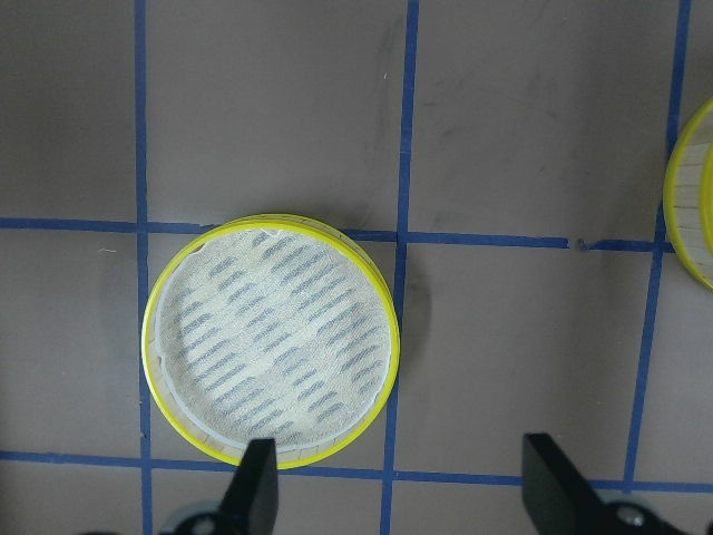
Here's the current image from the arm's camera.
(1) Find the depth of the spot at column 412, row 382.
Solution: About 50.2 cm
(2) Based on this photo, what's the distance between the spot at column 49, row 433 and the spot at column 524, row 190?
Solution: About 52.4 cm
(3) From this vantage point, how far off is the spot at column 666, row 120?
Solution: About 46.2 cm
(4) Give the depth of the spot at column 224, row 217 relative to the camera.
Solution: About 48.2 cm
(5) Estimate the distance that separates the spot at column 224, row 217 and the spot at column 666, row 120.
Solution: About 41.2 cm
(6) Guess how far the spot at column 524, row 190 is from the lens.
Solution: About 47.3 cm
(7) What's the camera's distance to the spot at column 389, row 188?
Solution: About 47.5 cm
